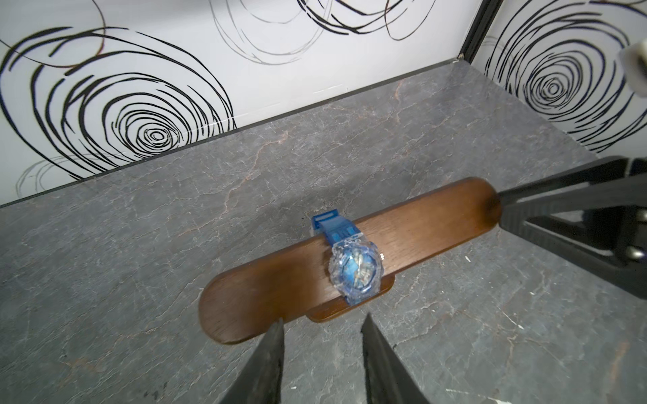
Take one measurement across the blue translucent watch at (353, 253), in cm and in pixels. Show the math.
True size: about 3.4 cm
Edge pixels: (329, 262), (376, 246)
Apparent size = sqrt((376 - 329)^2 + (262 - 246)^2) = 50 px
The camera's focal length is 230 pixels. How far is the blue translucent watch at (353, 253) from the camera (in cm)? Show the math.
Distance = focal length * true size / apparent size = 230 * 3.4 / 50 = 15.6 cm
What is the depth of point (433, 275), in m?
0.310
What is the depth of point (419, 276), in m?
0.310
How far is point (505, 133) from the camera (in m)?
0.441
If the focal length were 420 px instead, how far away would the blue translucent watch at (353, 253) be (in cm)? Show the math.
Distance = focal length * true size / apparent size = 420 * 3.4 / 50 = 28.6 cm
